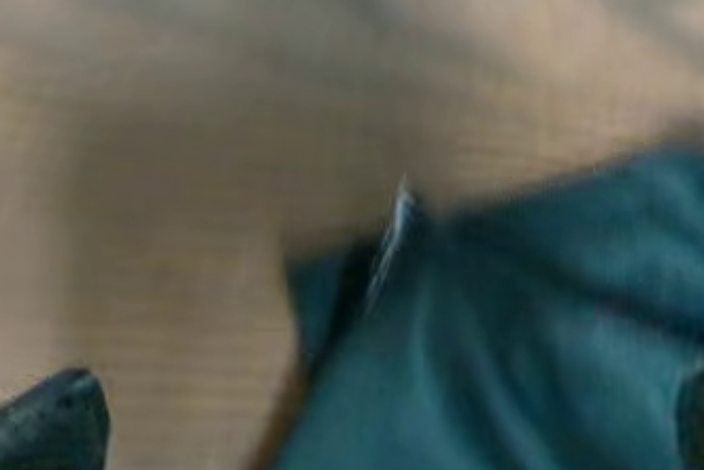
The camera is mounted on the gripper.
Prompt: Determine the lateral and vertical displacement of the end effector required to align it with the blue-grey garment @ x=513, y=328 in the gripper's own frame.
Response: right 3.4 cm, down 5.6 cm

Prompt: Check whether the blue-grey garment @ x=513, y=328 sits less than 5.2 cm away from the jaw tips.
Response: no

